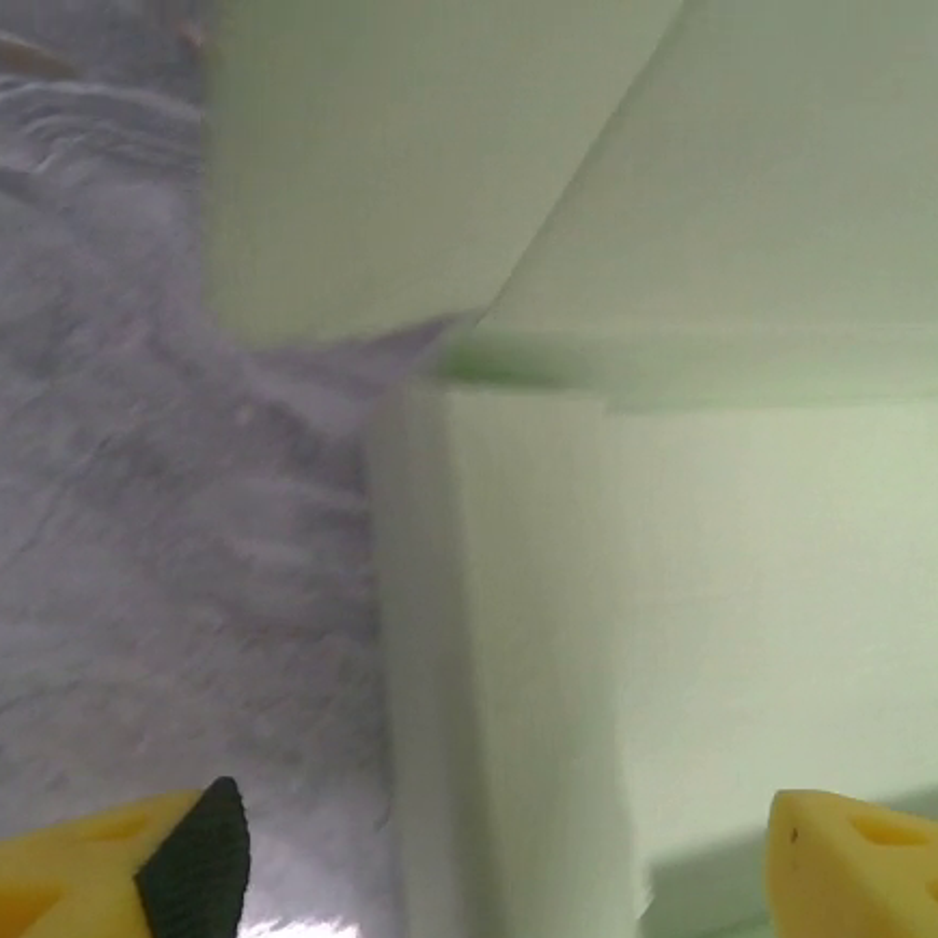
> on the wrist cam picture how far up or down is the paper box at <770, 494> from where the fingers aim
up 0.2 inches
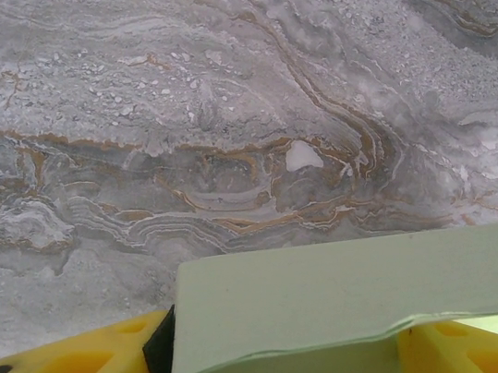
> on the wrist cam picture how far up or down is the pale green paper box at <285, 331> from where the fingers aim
up 0.6 inches
